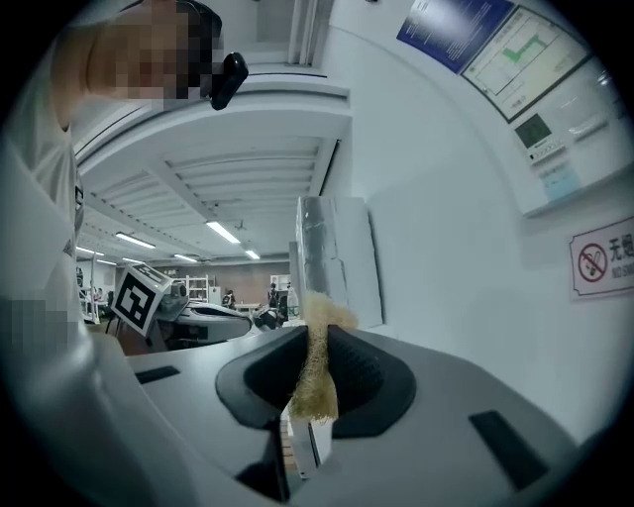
the sponge @ <320, 366> depth from viewpoint: 96 mm.
pixel <230, 212> depth from viewpoint: 2394 mm.
pixel <225, 150> depth from viewpoint: 1211 mm.
pixel <205, 209> depth from viewpoint: 2095 mm.
pixel <312, 224> depth from viewpoint: 682 mm.
